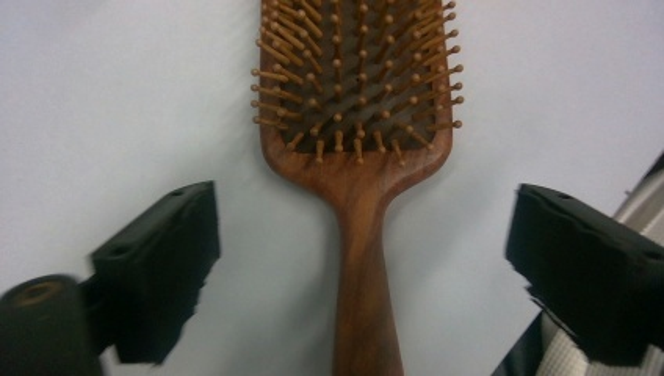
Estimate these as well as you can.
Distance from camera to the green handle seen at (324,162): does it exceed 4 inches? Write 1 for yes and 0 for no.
not in the image

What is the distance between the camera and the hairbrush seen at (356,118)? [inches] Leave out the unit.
5.3

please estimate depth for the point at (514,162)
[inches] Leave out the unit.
6.3

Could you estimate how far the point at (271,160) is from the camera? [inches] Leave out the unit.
5.6

